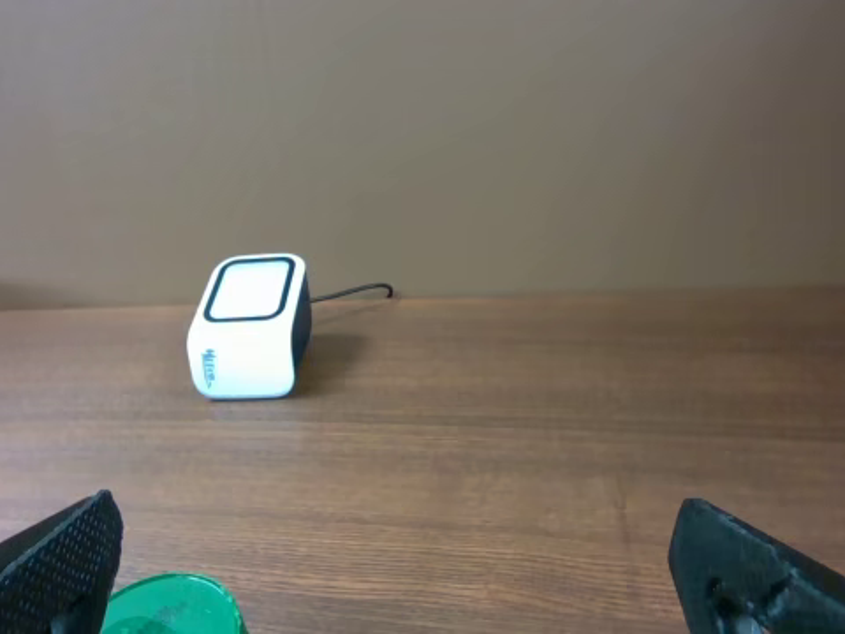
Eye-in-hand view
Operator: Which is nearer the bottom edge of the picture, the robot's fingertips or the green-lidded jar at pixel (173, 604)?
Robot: The green-lidded jar at pixel (173, 604).
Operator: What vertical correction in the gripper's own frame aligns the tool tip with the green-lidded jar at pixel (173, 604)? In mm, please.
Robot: Down 112 millimetres.
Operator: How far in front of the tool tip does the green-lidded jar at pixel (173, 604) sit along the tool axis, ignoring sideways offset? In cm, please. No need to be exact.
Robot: 7 centimetres.
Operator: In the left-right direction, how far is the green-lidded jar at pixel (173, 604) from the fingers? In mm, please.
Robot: Left 82 millimetres.
